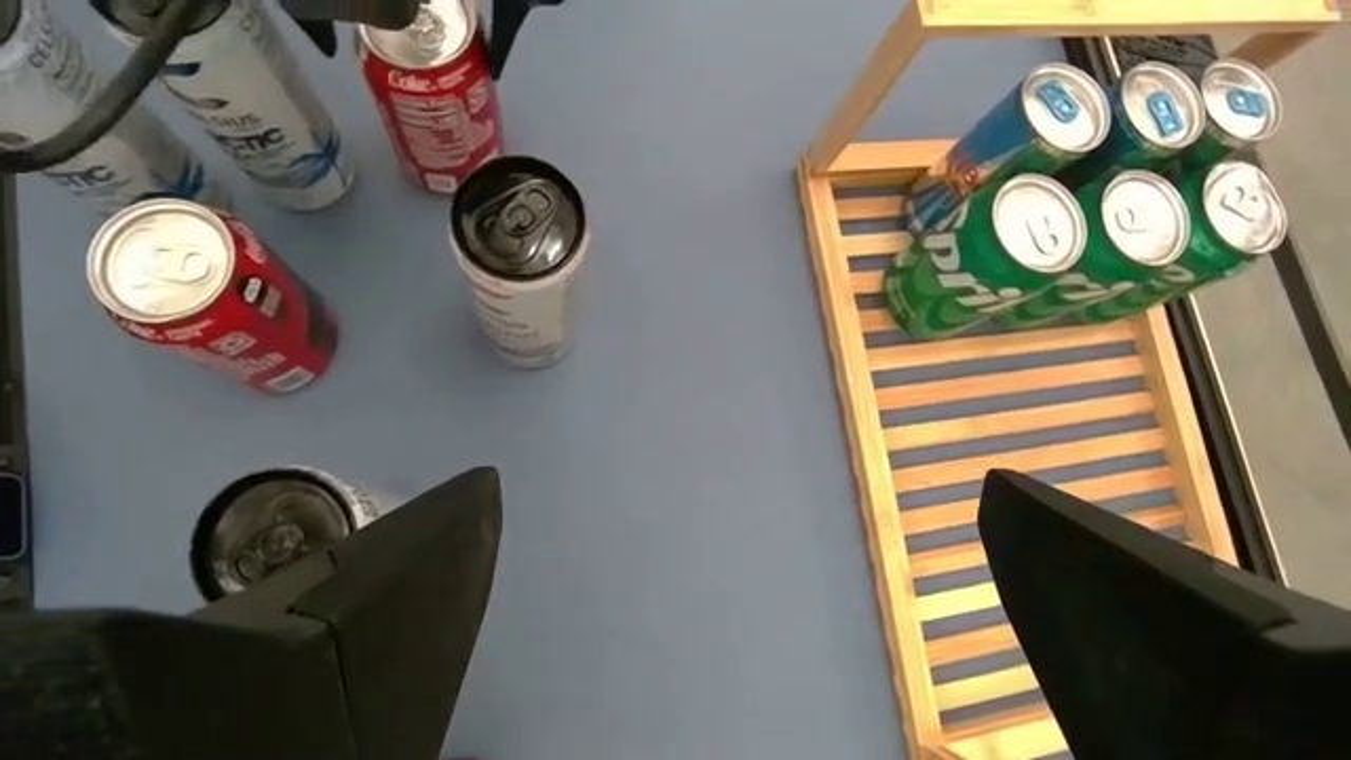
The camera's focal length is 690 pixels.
**To make the green Sprite can @ (1005, 243)'s bounding box enclose the silver can @ (518, 214) as well, do you extend it on the left or right side? Answer in JSON.**
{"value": "left"}

**If I drag the silver can @ (518, 214) straight toward the green Sprite can @ (1005, 243), which way does it move in the image, left or right? Answer in JSON.**
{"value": "right"}

